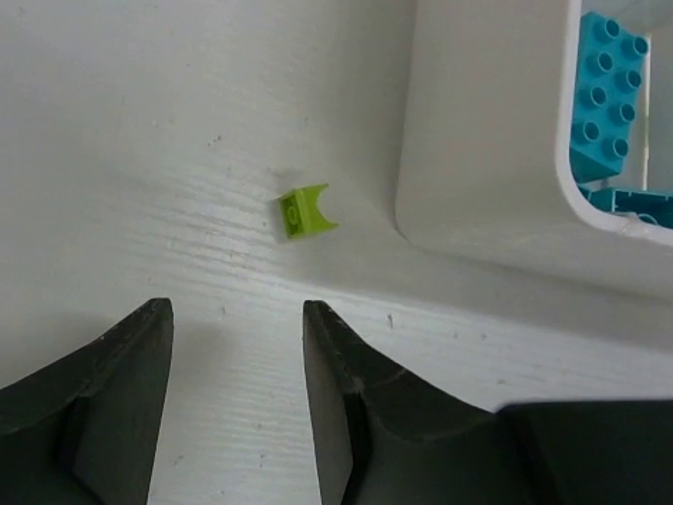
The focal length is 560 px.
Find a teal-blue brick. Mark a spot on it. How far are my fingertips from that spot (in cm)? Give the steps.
Where the fingertips would meet: pixel (244, 312), depth ≈ 14.9 cm
Teal-blue brick: pixel (612, 51), depth ≈ 23.0 cm
Forward = object depth - fingertip depth = 23.0 - 14.9 = 8.1 cm
Right of the fingertips ≈ 15.0 cm
Down from the fingertips ≈ -10.0 cm
Straight-line distance = √(forward² + right² + down²) = √(8.1² + 15.0² + (-10.0)²) = 19.8 cm
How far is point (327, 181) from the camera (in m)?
0.208
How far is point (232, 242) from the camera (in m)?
0.195
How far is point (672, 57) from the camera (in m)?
0.248
